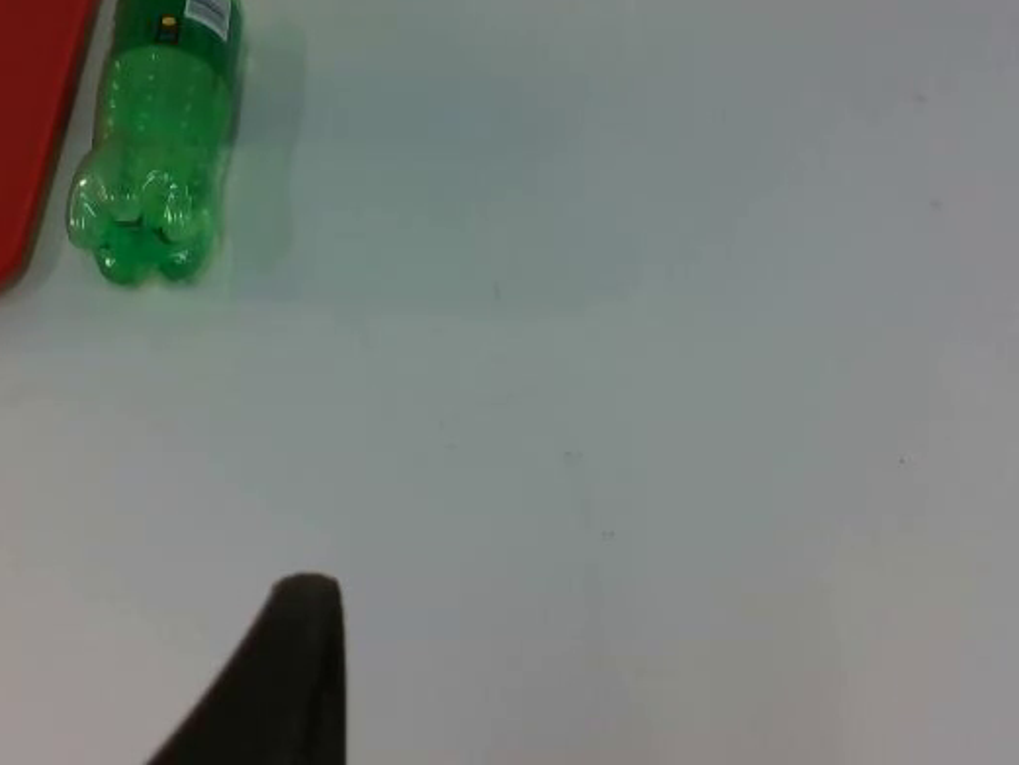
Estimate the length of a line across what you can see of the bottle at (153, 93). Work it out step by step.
Real span ≈ 5.9 cm
Opposite edges: (99, 86), (233, 105)
Apparent span = √((233 − 99)² + (105 − 86)²) = 135 px
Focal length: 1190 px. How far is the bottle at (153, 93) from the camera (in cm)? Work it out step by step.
Depth = focal length × real span ÷ apparent span = 1190 × 5.9 ÷ 135 = 52.0 cm
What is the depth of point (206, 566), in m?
0.43
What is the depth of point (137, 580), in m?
0.42
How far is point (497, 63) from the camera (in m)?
0.60
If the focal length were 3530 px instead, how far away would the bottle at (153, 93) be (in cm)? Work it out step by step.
Depth = focal length × real span ÷ apparent span = 3530 × 5.9 ÷ 135 = 154.3 cm
